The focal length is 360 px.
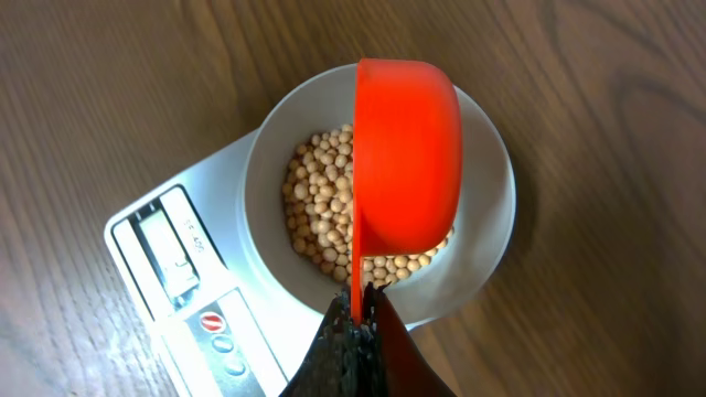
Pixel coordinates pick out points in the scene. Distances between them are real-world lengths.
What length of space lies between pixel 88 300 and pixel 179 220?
0.08 metres

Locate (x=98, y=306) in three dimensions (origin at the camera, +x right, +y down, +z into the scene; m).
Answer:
(-0.162, 0.071, 0.229)

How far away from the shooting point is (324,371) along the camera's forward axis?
0.06 m

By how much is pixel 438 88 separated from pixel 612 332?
8.83 inches

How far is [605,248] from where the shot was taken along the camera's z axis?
23.6 cm

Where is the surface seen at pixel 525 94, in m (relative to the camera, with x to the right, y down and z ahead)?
(0.126, -0.073, 0.255)

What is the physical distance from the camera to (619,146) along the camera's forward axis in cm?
24.9

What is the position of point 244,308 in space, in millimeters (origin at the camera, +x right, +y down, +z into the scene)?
(-62, 65, 209)

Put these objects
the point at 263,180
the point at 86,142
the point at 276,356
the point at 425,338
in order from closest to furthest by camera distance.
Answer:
the point at 263,180
the point at 276,356
the point at 425,338
the point at 86,142

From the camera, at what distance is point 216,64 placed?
0.844 ft

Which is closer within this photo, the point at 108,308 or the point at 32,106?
the point at 108,308

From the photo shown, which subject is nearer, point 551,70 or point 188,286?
point 188,286

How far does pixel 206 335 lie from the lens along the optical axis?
0.687 ft

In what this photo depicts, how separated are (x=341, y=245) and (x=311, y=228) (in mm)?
18

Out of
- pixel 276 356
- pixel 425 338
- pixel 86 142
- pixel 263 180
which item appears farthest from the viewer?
pixel 86 142

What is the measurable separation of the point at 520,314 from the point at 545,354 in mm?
28

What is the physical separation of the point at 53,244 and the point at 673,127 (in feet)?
1.42

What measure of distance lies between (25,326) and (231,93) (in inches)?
7.89

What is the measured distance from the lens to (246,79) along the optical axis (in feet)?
0.84

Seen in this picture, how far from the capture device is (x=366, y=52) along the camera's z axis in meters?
0.26

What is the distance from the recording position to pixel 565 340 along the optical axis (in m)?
0.23

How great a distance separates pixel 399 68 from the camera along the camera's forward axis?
4.17 inches
